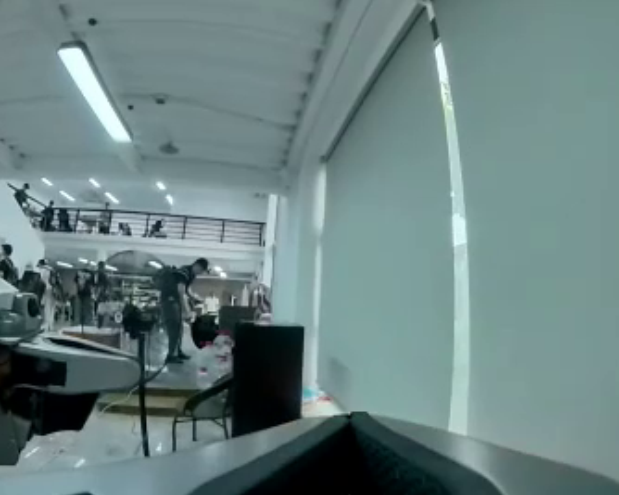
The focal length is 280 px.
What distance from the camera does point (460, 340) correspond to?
2.496ft

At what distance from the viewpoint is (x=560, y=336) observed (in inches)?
17.43

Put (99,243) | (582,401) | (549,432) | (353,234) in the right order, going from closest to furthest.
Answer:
(582,401)
(549,432)
(353,234)
(99,243)

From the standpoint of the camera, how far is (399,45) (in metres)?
1.350

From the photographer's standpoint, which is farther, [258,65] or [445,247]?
[258,65]

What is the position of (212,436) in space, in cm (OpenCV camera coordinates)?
(-93.2, 167.8, 218.1)

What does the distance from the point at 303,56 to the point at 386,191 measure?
4.411 ft

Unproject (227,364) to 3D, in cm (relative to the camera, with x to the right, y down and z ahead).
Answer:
(-92.1, 124.6, 286.6)

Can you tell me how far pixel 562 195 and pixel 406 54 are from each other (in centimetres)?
118.5

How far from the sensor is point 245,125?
2.785m

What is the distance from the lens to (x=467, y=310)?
74.7 cm

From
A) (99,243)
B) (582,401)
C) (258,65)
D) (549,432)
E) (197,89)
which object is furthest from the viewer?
(99,243)

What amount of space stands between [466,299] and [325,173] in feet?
7.190

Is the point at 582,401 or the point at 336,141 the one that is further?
the point at 336,141

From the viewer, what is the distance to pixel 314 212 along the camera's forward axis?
2672 mm

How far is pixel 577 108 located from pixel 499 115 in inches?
10.13

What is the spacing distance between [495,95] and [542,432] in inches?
37.04

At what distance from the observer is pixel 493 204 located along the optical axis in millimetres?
692

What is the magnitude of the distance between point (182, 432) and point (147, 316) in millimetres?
1364

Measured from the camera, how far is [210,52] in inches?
74.48

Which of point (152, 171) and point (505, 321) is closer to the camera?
point (505, 321)

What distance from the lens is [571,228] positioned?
1.482 feet

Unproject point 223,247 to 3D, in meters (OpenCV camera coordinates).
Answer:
(-1.249, -0.010, 4.045)
